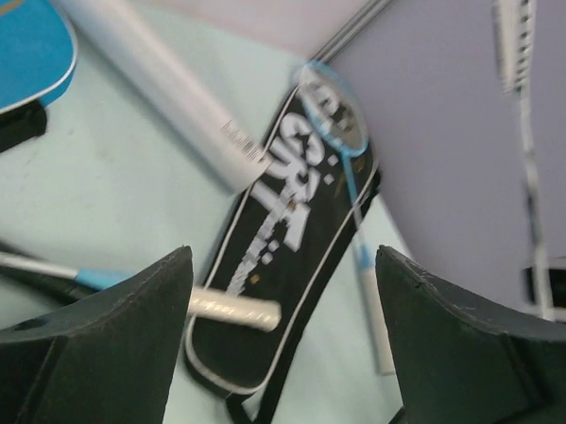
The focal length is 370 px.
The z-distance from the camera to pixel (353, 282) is 23.2 in.
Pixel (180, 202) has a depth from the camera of 17.3 in.
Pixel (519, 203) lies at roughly 26.7 in from the camera.
